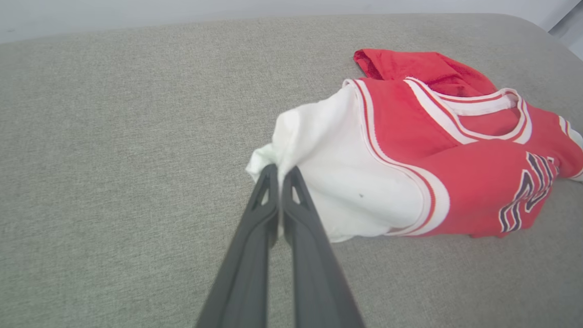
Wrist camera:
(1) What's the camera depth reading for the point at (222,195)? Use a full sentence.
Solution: The camera is separated from the point at (222,195) by 20.9 cm.
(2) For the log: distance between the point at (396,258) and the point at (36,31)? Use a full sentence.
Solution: The direct distance between the point at (396,258) and the point at (36,31) works out to 66.7 cm.
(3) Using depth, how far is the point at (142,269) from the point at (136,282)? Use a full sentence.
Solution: The distance from the point at (142,269) to the point at (136,282) is 0.8 cm.
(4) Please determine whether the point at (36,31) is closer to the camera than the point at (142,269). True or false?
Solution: false
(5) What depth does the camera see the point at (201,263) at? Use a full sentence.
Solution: Seen from the camera, the point at (201,263) lies at a depth of 18.4 cm.
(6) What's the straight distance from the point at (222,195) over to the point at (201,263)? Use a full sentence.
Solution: The actual distance between the point at (222,195) and the point at (201,263) is close to 5.3 cm.
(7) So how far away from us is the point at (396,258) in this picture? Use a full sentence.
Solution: The distance between the lens and the point at (396,258) is 20.8 cm.
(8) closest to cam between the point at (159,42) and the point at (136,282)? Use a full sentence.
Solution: Of the point at (159,42) and the point at (136,282), the camera is closer to the point at (136,282).
